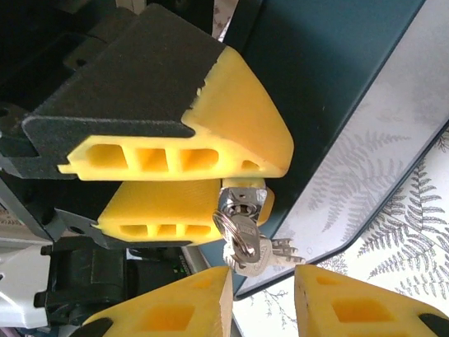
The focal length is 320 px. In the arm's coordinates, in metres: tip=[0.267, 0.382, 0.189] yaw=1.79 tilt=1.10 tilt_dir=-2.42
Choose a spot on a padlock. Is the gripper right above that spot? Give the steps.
Padlock: pixel (240, 201)
Going straight down, the gripper lands at: (446, 295)
Gap right in the picture ≈ -0.003 m
Gap up in the picture ≈ 0.023 m
Picture right, in the arm's axes = (cos(yaw), sin(yaw)) = (cos(1.79), sin(1.79)) = (-0.217, 0.976)
Picture up, in the arm's axes = (-sin(yaw), cos(yaw)) = (-0.976, -0.217)
Move = gap right · picture right + gap up · picture up = -0.003 · (-0.217, 0.976) + 0.023 · (-0.976, -0.217) = (-0.022, -0.008) m
Goal = tip + move = (0.267, 0.382) + (-0.022, -0.008) = (0.245, 0.374) m
Distance to move = √((-0.022)² + (-0.008)²) = 0.023 m
Lined up (within 0.02 m)? 0.023 ≥ 0.02, so no
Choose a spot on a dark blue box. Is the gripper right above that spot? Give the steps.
Dark blue box: pixel (347, 67)
Going straight down, the gripper lands at: (446, 295)
Gap right in the picture ≈ 0.032 m (as if seen from straight overhead; perspective puts the point's pixel left of the landing spot)
Gap up in the picture ≈ 0.067 m
Picture right, in the arm's axes = (cos(yaw), sin(yaw)) = (cos(1.79), sin(1.79)) = (-0.217, 0.976)
Picture up, in the arm's axes = (-sin(yaw), cos(yaw)) = (-0.976, -0.217)
Move = gap right · picture right + gap up · picture up = 0.032 · (-0.217, 0.976) + 0.067 · (-0.976, -0.217) = (-0.072, 0.017) m
Goal = tip + move = (0.267, 0.382) + (-0.072, 0.017) = (0.195, 0.399) m
Distance to move = √((-0.072)² + 0.017²) = 0.074 m
Lined up (within 0.02 m)? 0.074 ≥ 0.02, so no
